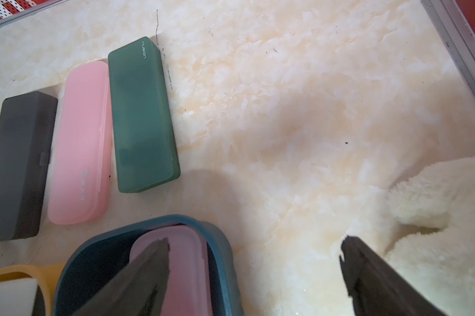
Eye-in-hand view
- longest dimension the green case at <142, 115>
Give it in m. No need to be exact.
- It measures roughly 0.21 m.
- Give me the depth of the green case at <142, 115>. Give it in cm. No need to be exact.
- The depth is 29 cm.
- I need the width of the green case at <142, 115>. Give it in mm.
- About 82 mm.
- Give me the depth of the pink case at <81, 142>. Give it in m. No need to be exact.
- About 0.30 m.
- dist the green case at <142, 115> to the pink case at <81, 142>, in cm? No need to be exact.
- It's about 11 cm.
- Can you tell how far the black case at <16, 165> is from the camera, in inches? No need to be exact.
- 12 in or so.
